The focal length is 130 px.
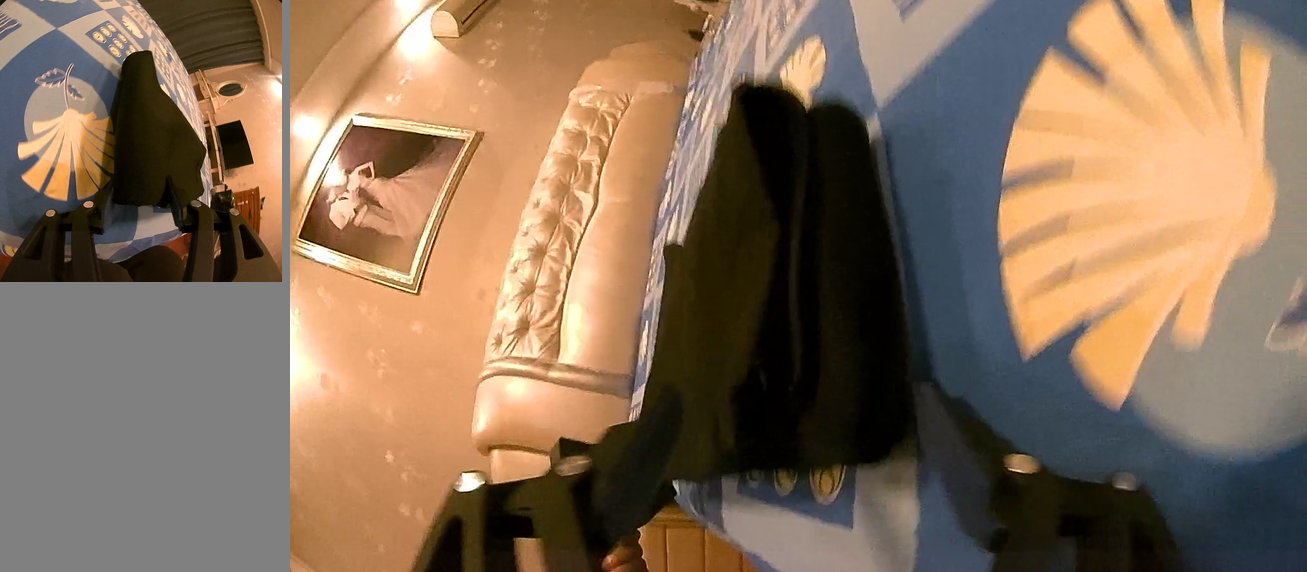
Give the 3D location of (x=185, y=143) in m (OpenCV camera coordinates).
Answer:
(0.086, 0.005, 0.247)

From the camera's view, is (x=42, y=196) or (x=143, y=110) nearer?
(x=42, y=196)

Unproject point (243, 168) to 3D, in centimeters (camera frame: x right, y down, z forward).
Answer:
(170.4, 44.2, 169.3)

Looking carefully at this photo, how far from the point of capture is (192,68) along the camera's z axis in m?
2.77

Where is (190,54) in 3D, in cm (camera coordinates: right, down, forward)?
(112.8, -202.1, 243.7)

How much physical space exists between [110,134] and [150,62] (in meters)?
0.15

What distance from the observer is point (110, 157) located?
158mm

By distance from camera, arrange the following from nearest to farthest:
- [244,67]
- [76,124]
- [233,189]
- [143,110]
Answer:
[76,124], [143,110], [233,189], [244,67]

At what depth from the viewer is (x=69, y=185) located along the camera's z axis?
10.5 cm

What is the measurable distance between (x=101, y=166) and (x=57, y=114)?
75mm

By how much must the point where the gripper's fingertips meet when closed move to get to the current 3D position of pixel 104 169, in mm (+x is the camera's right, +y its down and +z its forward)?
(-43, -6, 17)

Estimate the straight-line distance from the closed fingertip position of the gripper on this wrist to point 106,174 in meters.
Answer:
0.04

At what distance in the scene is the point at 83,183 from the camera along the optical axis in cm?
11.8

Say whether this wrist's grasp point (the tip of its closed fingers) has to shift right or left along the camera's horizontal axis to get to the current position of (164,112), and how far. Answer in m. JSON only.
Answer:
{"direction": "right", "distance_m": 0.035}

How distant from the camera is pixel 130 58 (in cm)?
19.4

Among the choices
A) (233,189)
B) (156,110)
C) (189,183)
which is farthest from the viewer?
(233,189)

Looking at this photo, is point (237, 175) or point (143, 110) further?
point (237, 175)

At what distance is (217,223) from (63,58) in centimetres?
22.4

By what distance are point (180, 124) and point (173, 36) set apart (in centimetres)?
295.5

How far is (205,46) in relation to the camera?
7.145ft

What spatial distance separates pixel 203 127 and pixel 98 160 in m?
1.28

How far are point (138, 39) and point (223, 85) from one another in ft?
10.30

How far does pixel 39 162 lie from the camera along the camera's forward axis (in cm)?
8.7

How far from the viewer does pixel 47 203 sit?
8.2 centimetres

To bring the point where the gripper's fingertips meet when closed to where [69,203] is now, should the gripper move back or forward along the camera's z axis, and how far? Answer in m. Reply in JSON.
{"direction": "back", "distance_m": 0.030}

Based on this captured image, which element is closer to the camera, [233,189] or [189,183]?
[189,183]

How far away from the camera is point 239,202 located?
1216 mm
